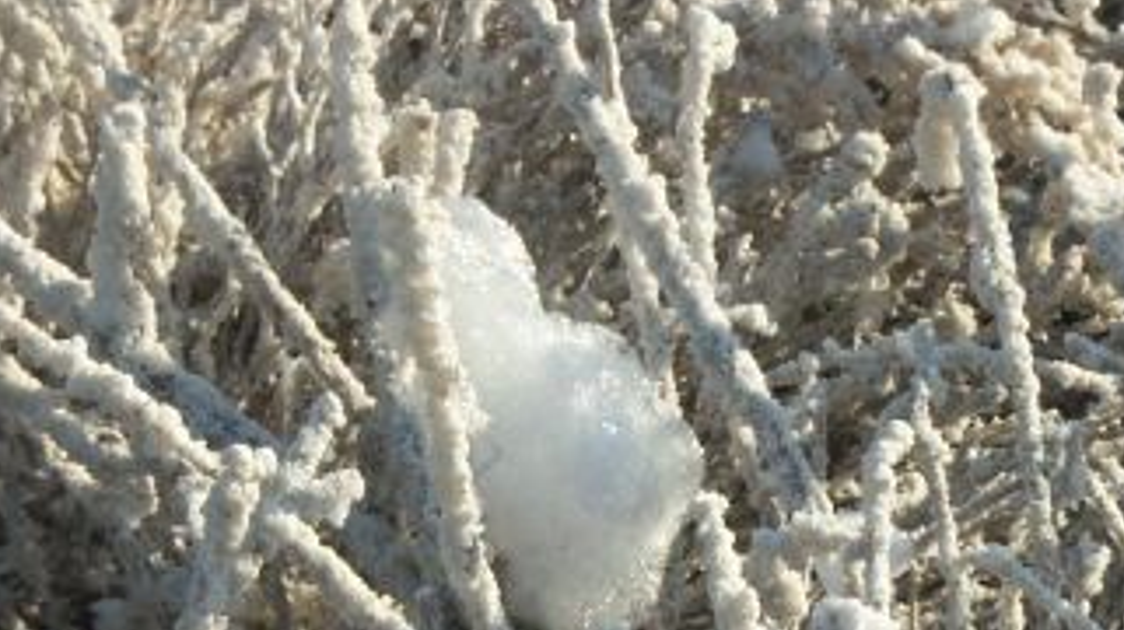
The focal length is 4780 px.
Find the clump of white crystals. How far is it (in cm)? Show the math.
Pixel: (562, 442)
Edge pixels: (467, 197), (628, 624)
Size in pixels = sqrt((628 - 467)**2 + (624 - 197)**2) = 456 px
Real size ~ 7.9 cm
Depth = focal length * real size / size in pixels = 4780 * 7.9 / 456 = 82.8 cm
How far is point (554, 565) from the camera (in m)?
0.819
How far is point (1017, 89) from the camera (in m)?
0.949
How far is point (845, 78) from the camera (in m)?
0.944
